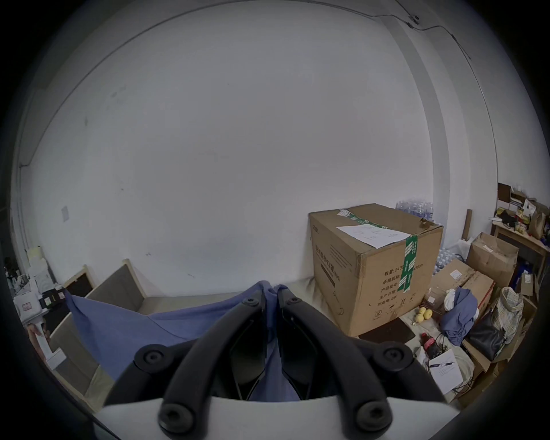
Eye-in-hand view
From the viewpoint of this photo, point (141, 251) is 94 cm away.
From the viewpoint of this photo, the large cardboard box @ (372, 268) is 51 cm away.
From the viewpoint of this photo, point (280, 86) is 82 cm away.
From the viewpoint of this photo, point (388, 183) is 110 cm away.
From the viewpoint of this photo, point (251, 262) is 109 cm away.
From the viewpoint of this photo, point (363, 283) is 52 cm away.
